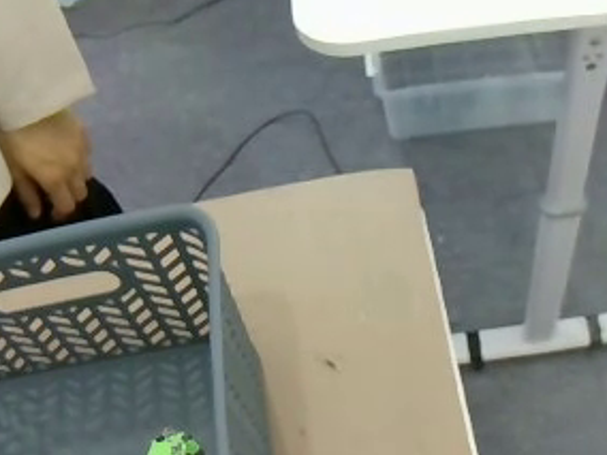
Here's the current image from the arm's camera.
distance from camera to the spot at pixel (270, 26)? 2.00 metres
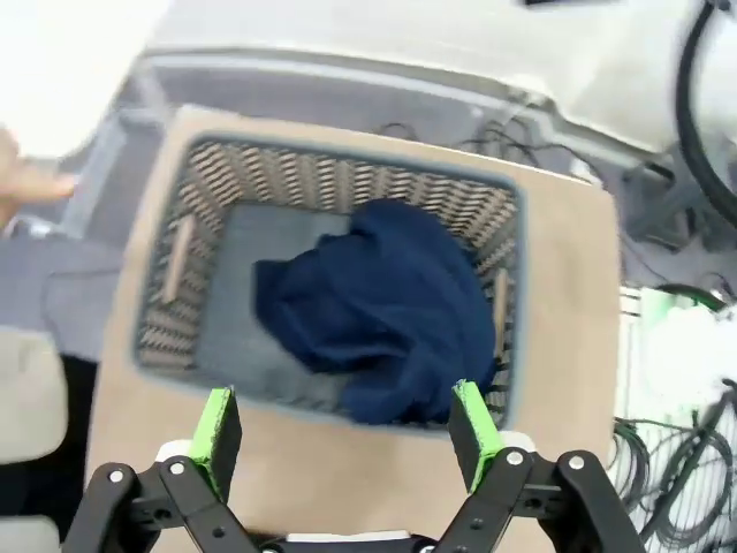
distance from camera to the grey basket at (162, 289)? 0.33 metres
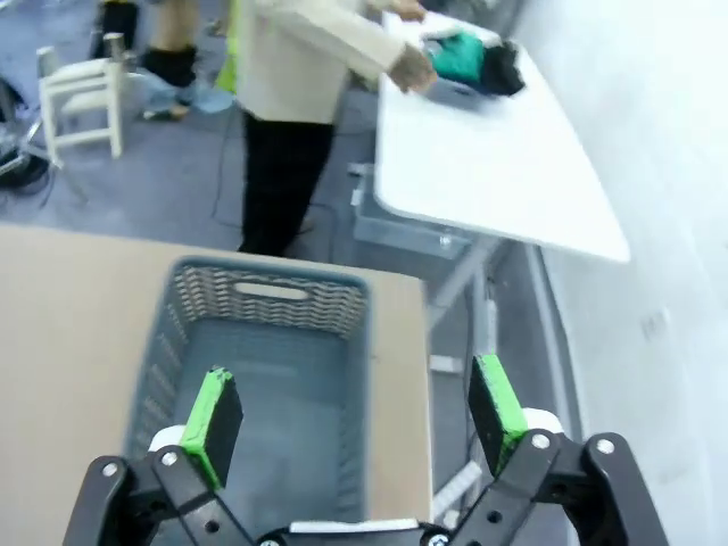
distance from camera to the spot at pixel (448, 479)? 1.30 metres
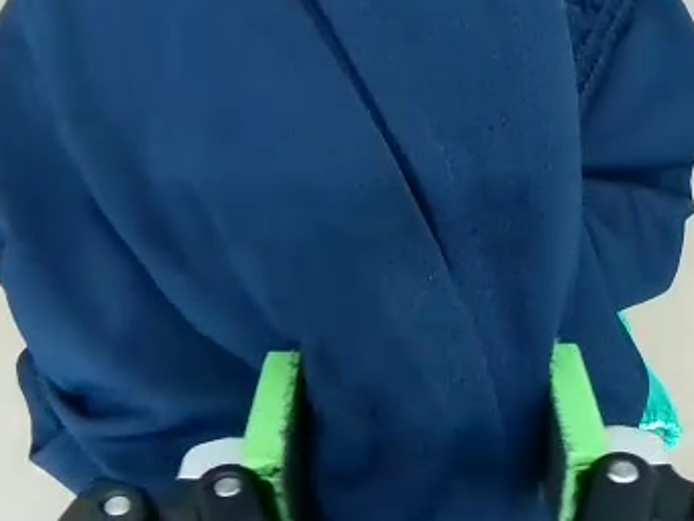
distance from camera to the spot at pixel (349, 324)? 0.13 metres
